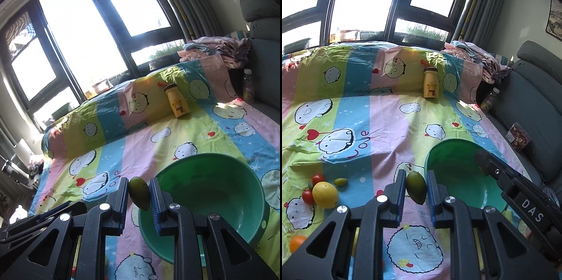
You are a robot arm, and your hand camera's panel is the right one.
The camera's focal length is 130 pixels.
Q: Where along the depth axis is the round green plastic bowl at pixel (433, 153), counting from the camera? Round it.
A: 29 cm
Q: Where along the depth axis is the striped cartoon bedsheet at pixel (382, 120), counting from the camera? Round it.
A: 39 cm
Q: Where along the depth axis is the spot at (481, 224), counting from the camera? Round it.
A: 6 cm
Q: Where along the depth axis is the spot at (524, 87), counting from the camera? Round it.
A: 59 cm
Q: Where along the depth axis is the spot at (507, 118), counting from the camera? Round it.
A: 63 cm
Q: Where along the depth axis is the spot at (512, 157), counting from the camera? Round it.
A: 49 cm
